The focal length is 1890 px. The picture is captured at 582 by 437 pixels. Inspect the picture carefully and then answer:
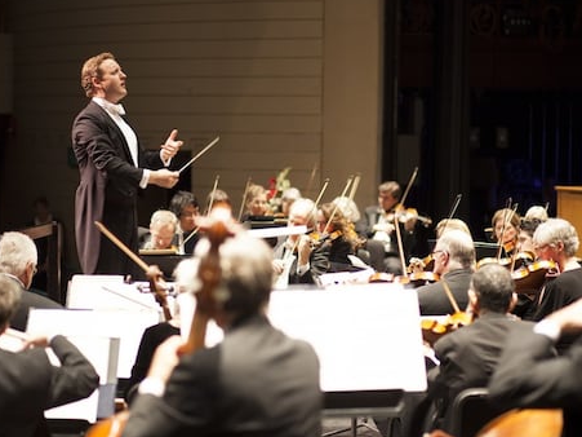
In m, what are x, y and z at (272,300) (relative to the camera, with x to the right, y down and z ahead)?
(-0.06, 0.28, 6.55)

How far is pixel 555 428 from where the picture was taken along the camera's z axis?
17.7 ft

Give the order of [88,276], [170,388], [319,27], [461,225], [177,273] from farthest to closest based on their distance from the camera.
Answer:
[319,27]
[461,225]
[88,276]
[177,273]
[170,388]

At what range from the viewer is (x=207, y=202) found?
20.1 metres

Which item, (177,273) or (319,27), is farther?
(319,27)

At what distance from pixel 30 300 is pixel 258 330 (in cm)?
316

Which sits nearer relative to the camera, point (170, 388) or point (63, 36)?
point (170, 388)

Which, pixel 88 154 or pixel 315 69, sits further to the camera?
pixel 315 69

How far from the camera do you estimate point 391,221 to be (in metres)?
15.8

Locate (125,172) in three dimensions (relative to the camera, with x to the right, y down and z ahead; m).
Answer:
(-0.80, -0.22, 9.15)

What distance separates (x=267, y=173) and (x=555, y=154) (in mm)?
3655

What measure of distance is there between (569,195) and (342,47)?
195 inches

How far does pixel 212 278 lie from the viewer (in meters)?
4.17

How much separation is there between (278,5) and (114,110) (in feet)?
35.5

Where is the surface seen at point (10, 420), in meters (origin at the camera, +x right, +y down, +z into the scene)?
(-0.78, 0.56, 5.23)

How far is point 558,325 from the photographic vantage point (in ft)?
16.2

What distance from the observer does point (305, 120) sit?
20177 millimetres

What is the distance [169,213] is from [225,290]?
26.6ft

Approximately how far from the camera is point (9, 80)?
2457 cm

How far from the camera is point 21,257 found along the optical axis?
305 inches

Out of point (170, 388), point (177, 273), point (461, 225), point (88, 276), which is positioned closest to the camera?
point (170, 388)

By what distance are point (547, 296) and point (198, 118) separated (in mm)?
12367

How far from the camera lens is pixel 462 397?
20.0 ft
